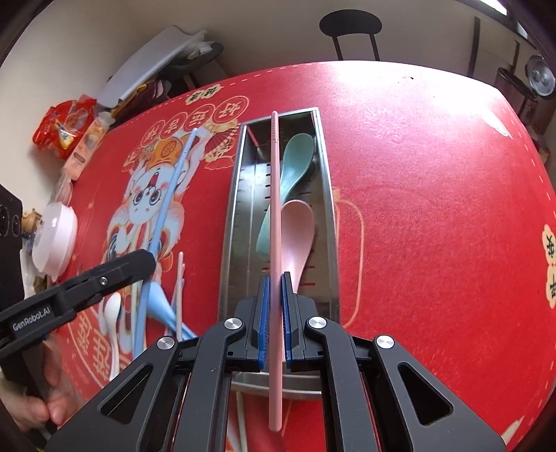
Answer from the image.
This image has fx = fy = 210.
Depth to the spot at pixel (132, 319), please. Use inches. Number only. 9.2
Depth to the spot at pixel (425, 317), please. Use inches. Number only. 5.8
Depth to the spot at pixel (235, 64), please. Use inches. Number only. 36.2
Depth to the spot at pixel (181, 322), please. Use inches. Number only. 8.2
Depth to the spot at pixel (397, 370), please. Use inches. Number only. 1.9
